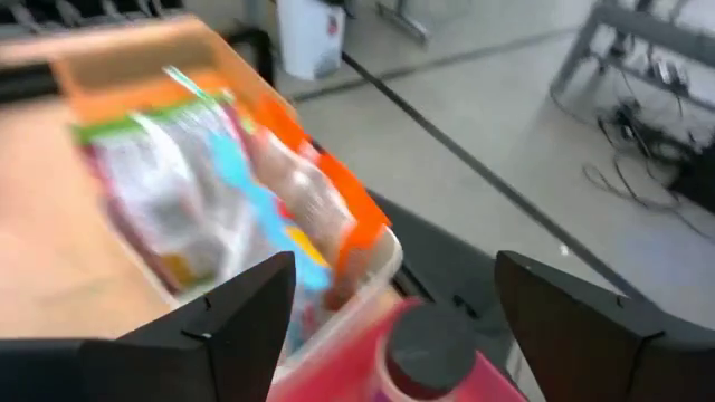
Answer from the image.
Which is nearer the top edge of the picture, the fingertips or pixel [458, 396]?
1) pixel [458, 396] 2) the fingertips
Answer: 2) the fingertips
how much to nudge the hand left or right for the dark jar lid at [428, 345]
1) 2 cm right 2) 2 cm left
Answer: 1) 2 cm right
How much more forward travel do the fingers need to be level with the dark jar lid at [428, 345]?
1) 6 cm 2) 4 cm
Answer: 2) 4 cm
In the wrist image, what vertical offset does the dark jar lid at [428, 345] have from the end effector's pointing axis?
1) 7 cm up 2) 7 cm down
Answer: 2) 7 cm down
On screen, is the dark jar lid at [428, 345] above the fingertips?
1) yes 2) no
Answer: 2) no
